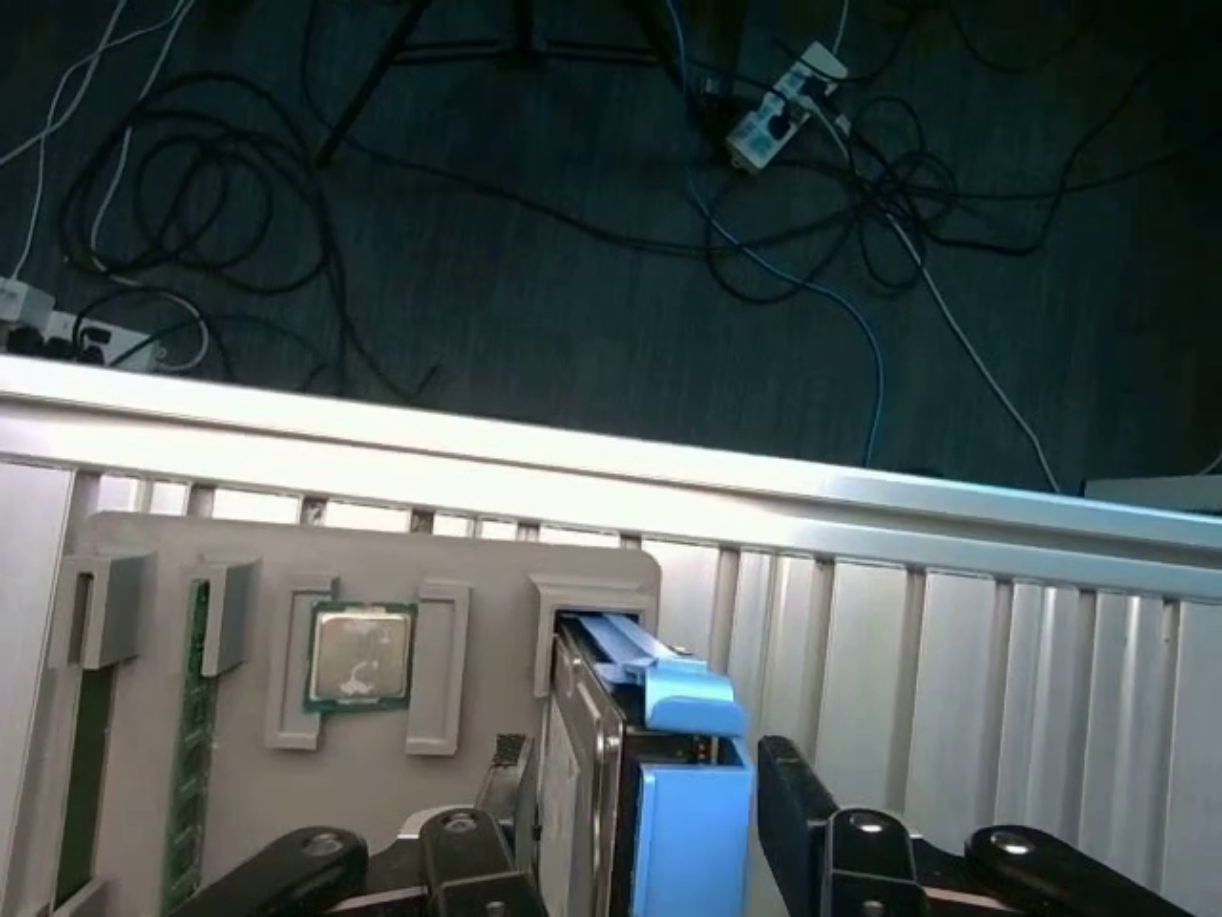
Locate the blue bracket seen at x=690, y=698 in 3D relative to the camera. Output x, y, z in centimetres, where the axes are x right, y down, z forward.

(1.4, 4.1, 13.5)

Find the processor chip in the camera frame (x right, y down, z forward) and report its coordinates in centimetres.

(-8.8, 6.0, 26.2)

